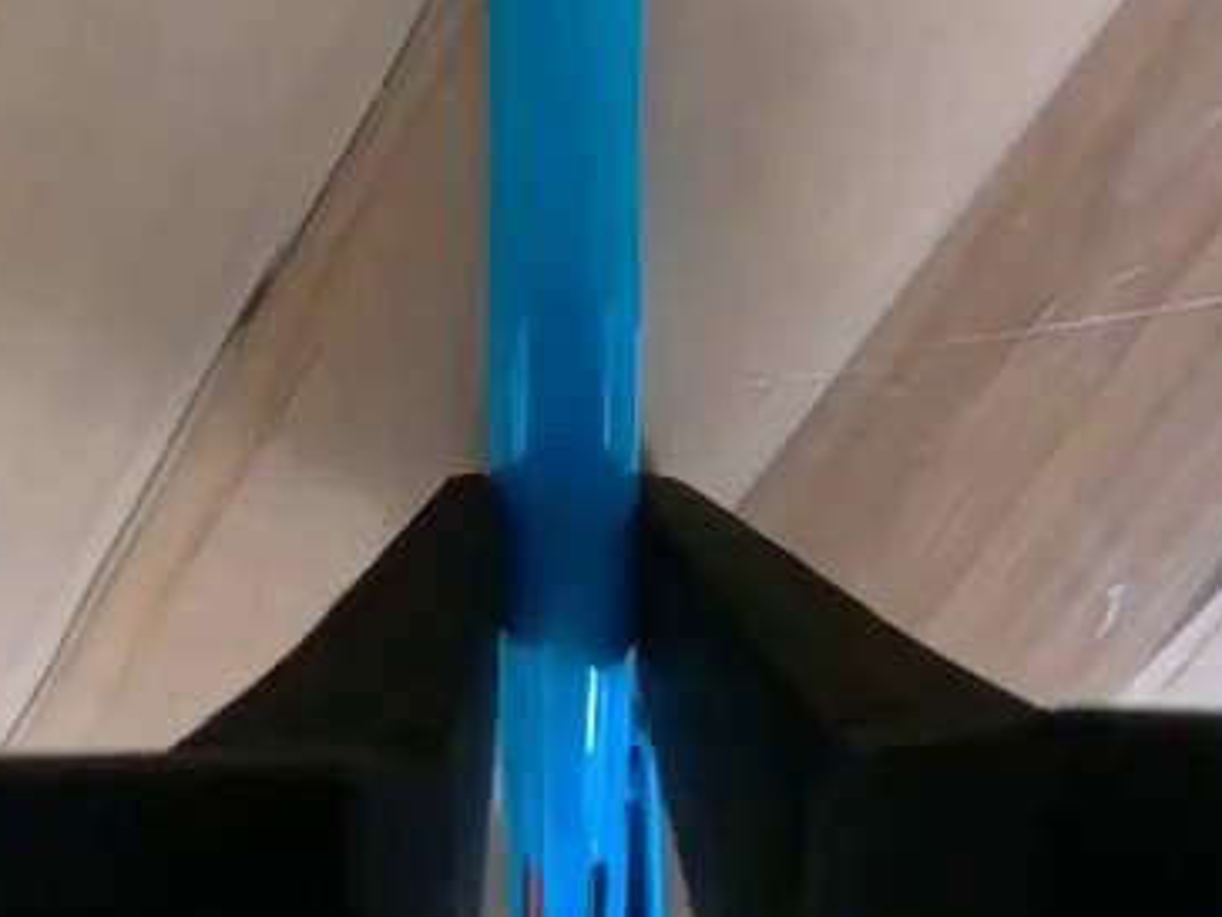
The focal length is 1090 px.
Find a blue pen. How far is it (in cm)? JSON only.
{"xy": [562, 196], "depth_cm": 8.2}
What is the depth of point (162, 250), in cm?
9.2
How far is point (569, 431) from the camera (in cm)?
8.5
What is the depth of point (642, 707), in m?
0.10
